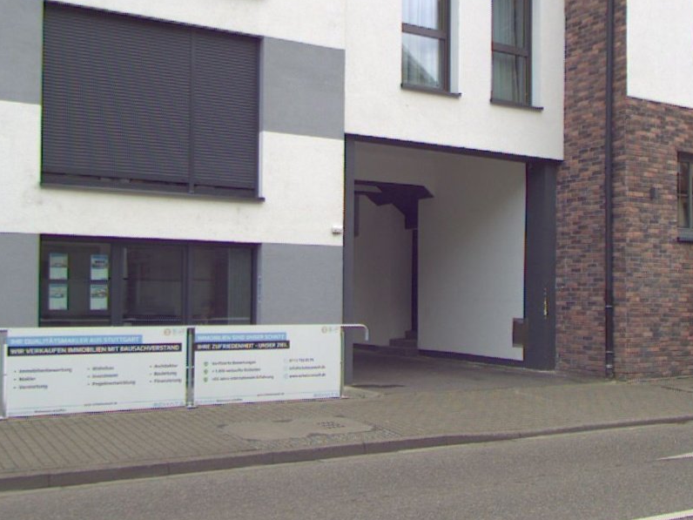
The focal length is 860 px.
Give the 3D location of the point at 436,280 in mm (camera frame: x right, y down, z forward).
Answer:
(1809, 402, 17203)

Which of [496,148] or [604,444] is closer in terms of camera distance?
[604,444]

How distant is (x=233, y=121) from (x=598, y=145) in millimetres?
6130

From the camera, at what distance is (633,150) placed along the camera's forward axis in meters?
13.8

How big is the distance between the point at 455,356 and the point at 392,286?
277 cm

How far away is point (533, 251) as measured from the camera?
1494 centimetres

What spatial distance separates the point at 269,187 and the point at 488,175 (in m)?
5.54

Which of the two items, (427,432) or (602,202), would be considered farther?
(602,202)

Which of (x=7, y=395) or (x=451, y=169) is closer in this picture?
(x=7, y=395)

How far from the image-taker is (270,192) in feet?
38.9

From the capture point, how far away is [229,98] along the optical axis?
11.7 meters

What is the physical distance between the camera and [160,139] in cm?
1116

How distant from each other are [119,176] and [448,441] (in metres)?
5.25

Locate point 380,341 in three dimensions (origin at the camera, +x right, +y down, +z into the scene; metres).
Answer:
(0.74, 1.71, 18.85)

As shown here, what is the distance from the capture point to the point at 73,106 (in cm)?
1068

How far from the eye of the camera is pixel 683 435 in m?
9.69

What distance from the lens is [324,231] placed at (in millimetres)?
12216

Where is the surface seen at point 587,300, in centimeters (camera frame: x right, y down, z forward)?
(396, 65, 1414)

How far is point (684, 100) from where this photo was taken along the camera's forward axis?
1455 cm

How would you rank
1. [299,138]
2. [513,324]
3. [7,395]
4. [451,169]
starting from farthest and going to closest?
[451,169] > [513,324] > [299,138] > [7,395]

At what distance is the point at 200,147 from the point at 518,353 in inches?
271

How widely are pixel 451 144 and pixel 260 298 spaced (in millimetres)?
4056

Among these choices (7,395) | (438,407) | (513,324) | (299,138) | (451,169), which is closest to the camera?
(7,395)
